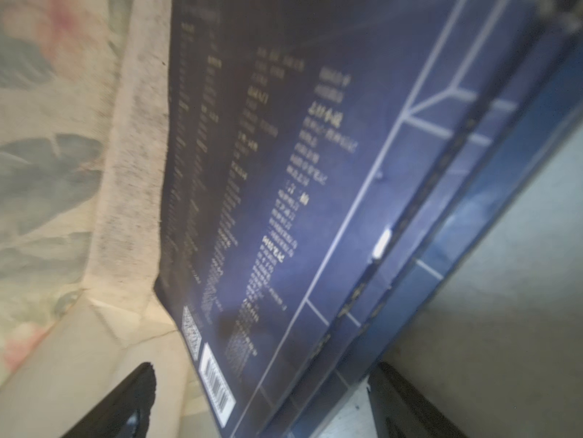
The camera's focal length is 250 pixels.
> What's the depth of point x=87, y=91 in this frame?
117 millimetres
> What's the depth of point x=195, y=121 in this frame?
103 millimetres
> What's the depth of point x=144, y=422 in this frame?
76 millimetres
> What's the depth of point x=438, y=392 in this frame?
87 millimetres
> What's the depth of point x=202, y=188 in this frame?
105 millimetres
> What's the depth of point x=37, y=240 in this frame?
127 millimetres
